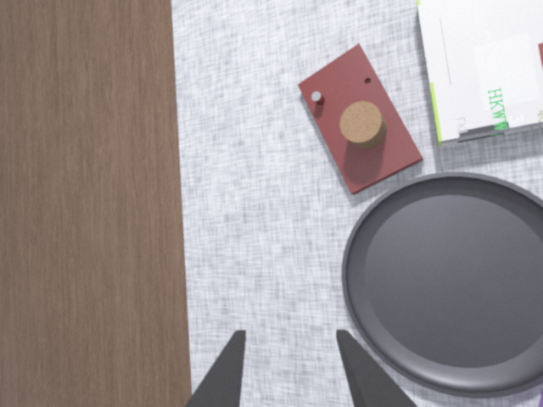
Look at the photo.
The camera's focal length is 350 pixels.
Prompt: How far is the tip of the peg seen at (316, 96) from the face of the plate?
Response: Around 1.3 cm.

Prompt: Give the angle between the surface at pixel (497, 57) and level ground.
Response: Around 0°.

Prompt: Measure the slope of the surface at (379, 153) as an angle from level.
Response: Around 0°.

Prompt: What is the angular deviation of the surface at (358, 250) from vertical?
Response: Around 62°.

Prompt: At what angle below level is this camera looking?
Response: Around 65°.

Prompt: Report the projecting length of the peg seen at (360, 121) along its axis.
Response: Around 3.1 cm.

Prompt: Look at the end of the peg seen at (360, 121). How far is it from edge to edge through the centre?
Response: Around 3.2 cm.

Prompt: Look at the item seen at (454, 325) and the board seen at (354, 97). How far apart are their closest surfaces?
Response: Around 1.1 cm.

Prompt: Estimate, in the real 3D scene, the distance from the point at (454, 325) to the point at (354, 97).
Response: Around 20.1 cm.

